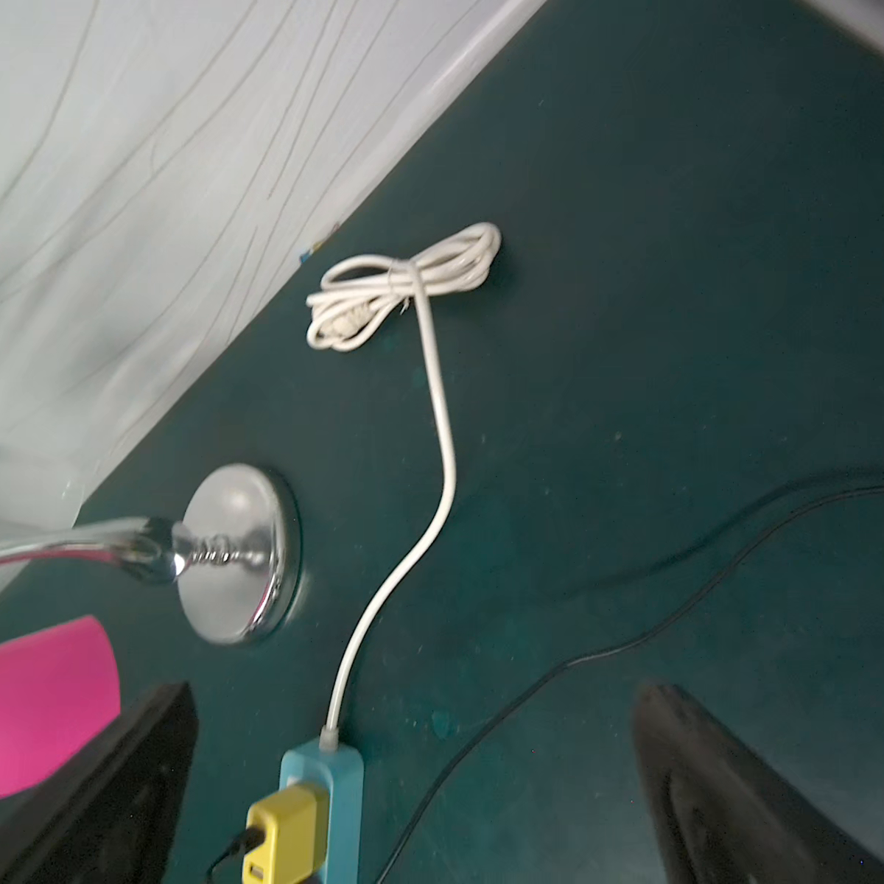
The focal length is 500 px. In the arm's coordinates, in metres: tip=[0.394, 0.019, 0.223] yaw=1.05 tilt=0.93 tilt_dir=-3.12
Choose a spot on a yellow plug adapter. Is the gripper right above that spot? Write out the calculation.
Yellow plug adapter: at (291, 815)
Spot straight below the gripper: (629, 640)
Error right in the image ≈ -0.191 m
Error up in the image ≈ -0.098 m
Image right, in the arm's axes = (cos(yaw), sin(yaw)) = (cos(1.05), sin(1.05)) = (0.498, 0.867)
Image up, in the arm's axes = (-sin(yaw), cos(yaw)) = (-0.867, 0.498)
Move = error right · image right + error up · image up = -0.191 · (0.498, 0.867) + (-0.098) · (-0.867, 0.498) = (-0.010, -0.214) m
Goal = tip + move = (0.394, 0.019) + (-0.010, -0.214) = (0.384, -0.195) m
Distance to move = √((-0.010)² + (-0.214)²) = 0.214 m
Lined up (within 0.02 m)? 0.214 ≥ 0.02, so no
